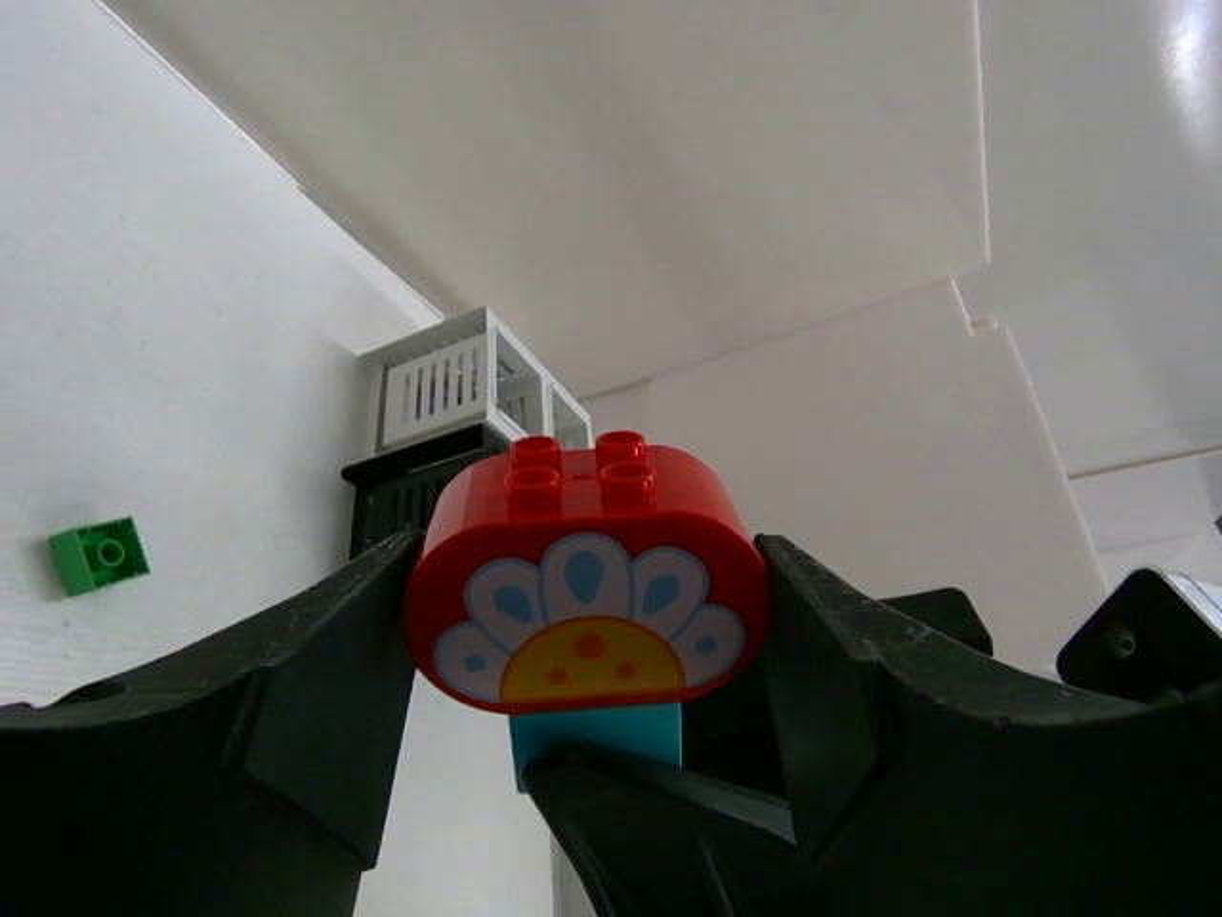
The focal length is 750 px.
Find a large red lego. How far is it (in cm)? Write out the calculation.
Location: (587, 577)
Opposite edges: (409, 584), (758, 557)
Size in pixels = sqrt((758 - 409)^2 + (584 - 557)^2) = 350 px
Real size: about 5.7 cm
Distance from the camera = focal length * real size / size in pixels = 750 * 5.7 / 350 = 12.2 cm
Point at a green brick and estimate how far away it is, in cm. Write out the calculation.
Location: (96, 554)
Opposite edges: (89, 527), (108, 585)
Size in pixels = sqrt((108 - 89)^2 + (585 - 527)^2) = 61 px
Real size: about 3.0 cm
Distance from the camera = focal length * real size / size in pixels = 750 * 3.0 / 61 = 36.9 cm
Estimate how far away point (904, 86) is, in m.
0.625
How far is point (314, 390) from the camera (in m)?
0.571
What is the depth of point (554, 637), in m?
0.126
